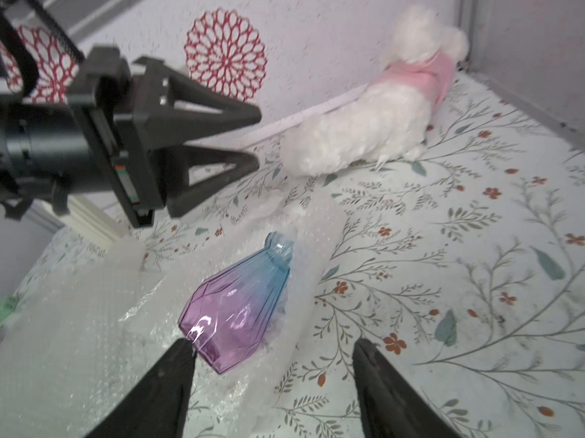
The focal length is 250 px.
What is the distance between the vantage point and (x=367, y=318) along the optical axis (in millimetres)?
276

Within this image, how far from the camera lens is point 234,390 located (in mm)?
274

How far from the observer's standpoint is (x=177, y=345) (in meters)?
0.086

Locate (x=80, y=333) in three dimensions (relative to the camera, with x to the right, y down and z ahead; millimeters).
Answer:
(-372, 187, 401)

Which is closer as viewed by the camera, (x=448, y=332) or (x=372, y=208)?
(x=448, y=332)

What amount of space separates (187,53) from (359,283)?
52.6cm

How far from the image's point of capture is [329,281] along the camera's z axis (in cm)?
31.5

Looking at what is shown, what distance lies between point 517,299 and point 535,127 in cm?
23.6

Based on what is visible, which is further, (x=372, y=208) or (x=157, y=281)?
(x=157, y=281)

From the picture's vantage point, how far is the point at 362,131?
302 mm

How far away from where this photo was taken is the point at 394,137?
337mm

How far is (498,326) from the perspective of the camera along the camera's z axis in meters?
0.239

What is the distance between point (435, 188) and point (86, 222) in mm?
612

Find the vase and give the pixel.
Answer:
(240, 303)

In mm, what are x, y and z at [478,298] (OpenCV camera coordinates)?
(180, 72, 256)

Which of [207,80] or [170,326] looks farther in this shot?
[207,80]

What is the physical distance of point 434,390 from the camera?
0.226 meters

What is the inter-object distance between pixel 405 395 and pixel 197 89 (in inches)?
7.19
